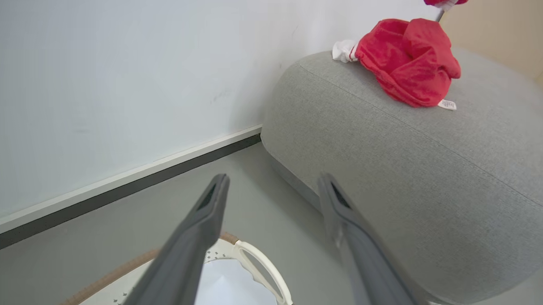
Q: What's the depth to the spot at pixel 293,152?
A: about 49.5 cm
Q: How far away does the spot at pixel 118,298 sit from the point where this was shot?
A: about 27.5 cm
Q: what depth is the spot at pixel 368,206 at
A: about 39.6 cm
